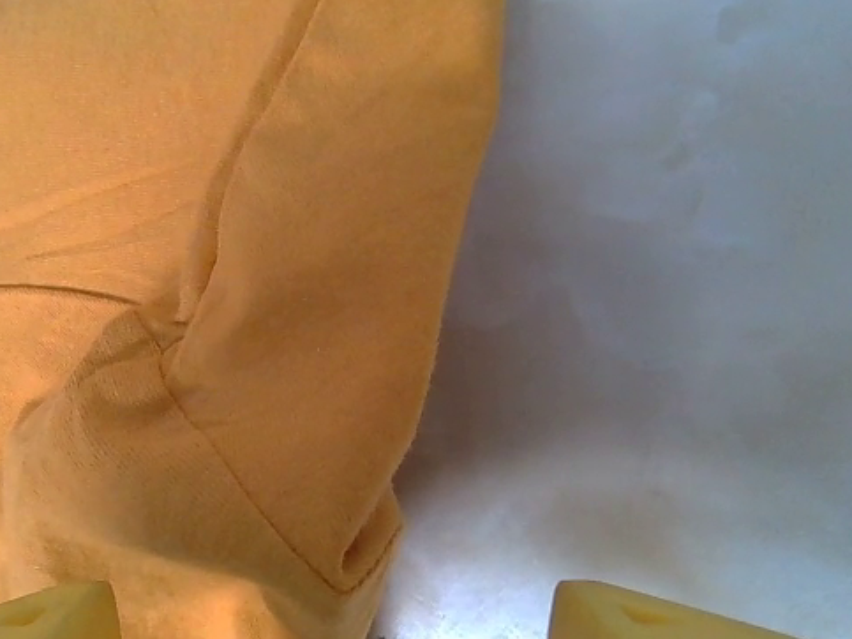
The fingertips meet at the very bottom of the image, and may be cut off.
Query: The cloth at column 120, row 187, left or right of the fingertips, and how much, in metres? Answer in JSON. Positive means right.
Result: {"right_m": -0.048}
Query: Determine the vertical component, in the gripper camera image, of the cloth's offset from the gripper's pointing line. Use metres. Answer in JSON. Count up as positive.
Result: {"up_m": 0.038}
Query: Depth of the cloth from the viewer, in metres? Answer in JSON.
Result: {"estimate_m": 0.158}
